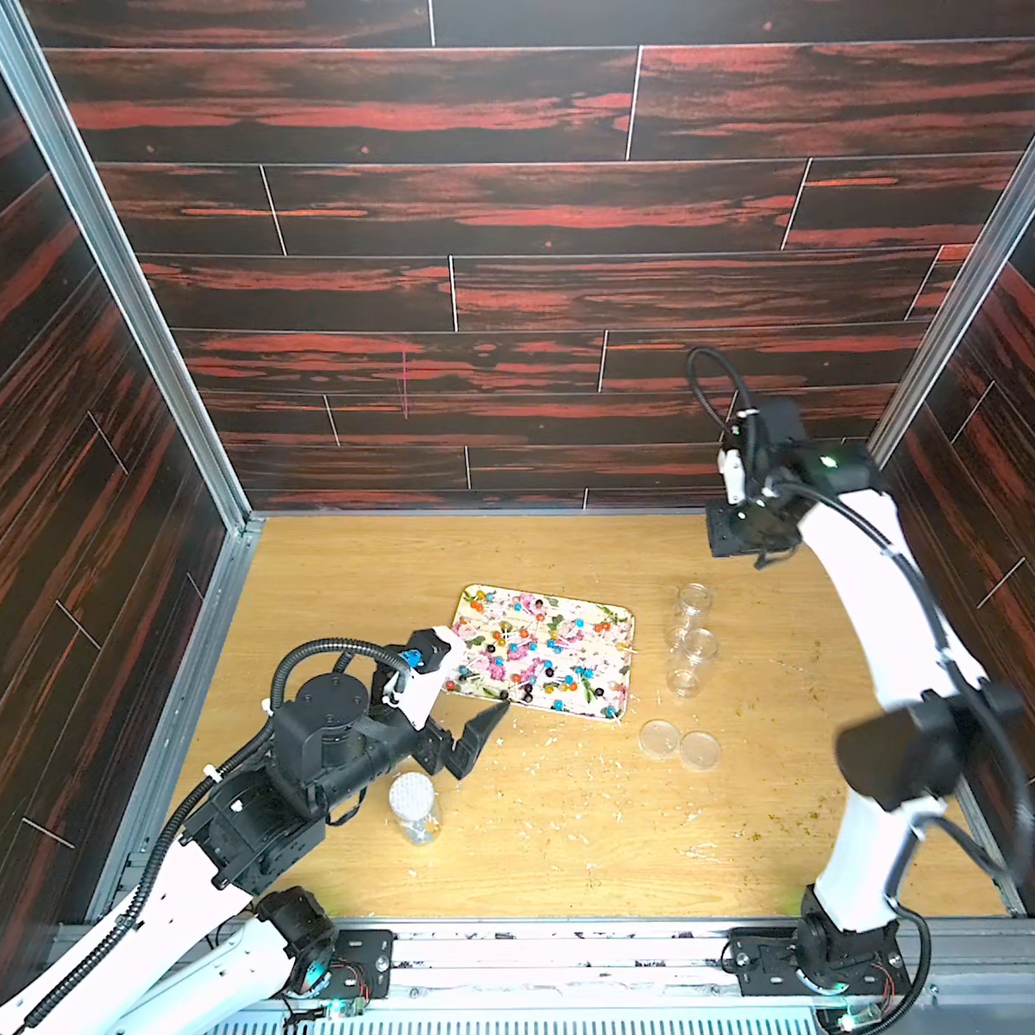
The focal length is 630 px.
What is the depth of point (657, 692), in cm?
97.9
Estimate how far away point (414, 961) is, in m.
0.761
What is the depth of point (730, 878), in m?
0.818
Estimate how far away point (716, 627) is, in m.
1.050
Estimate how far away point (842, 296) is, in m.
0.912
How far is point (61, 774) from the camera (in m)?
0.779
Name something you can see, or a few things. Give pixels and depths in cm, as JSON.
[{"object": "clear plastic jar lid", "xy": [659, 737], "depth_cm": 93.4}, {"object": "metal front rail frame", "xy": [564, 979], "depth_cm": 74.4}, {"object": "left white-lidded candy jar", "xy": [412, 797], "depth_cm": 76.3}]
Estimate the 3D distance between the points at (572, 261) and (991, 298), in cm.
59.0
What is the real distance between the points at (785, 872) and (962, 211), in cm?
89.5
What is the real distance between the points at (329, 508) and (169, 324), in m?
0.420
